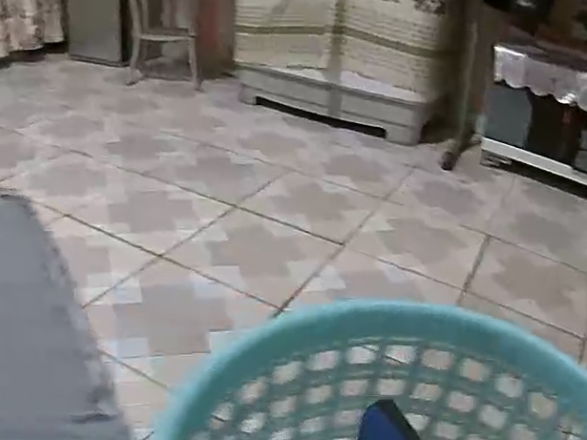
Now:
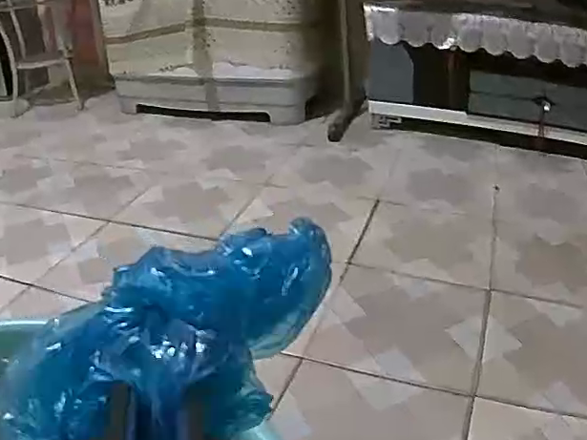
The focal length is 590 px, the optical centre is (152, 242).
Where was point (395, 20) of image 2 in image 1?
[523, 66]
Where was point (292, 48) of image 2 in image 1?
[421, 72]
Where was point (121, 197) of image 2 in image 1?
[245, 184]
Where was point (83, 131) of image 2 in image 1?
[200, 112]
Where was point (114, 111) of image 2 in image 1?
[232, 98]
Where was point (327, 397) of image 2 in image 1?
hidden
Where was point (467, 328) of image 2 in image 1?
hidden
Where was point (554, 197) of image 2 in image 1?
out of view
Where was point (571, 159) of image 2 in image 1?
out of view
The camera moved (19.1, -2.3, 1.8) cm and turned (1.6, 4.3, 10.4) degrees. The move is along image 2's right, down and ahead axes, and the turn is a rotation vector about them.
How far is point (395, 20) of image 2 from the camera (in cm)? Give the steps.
Match in image 1: (523, 66)
Lens distortion: too large to triangulate
Depth by eye: about 158.8 cm
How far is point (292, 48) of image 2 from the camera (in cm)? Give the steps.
Match in image 1: (421, 72)
Lens distortion: too large to triangulate
Depth by eye: about 176.2 cm
